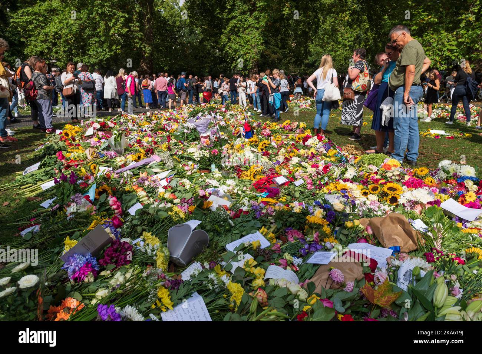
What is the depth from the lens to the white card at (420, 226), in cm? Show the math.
Edge pixels: (414, 219), (425, 232)
True span across the view ≈ 16.0 cm
Span in pixels = √((425 - 414)² + (232 - 219)²) = 17 px
Focal length ≈ 310 px
Distance = focal length × true span / span in pixels = 310 × 16.0 / 17 = 291.8 cm
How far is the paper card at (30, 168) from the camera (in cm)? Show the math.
Edge pixels: (22, 173), (40, 164)
True span across the view ≈ 29.2 cm
Span in pixels = √((40 - 22)² + (173 - 164)²) = 20 px
Distance = focal length × true span / span in pixels = 310 × 29.2 / 20 = 452.6 cm
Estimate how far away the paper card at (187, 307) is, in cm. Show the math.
Edge pixels: (160, 314), (209, 314)
True span across the view ≈ 29.8 cm
Span in pixels = 209 - 160 = 49 px
Distance = focal length × true span / span in pixels = 310 × 29.8 / 49 = 188.5 cm
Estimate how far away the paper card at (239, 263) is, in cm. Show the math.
Edge pixels: (229, 270), (250, 255)
True span across the view ≈ 20.0 cm
Span in pixels = √((250 - 229)² + (270 - 255)²) = 26 px
Distance = focal length × true span / span in pixels = 310 × 20.0 / 26 = 238.5 cm
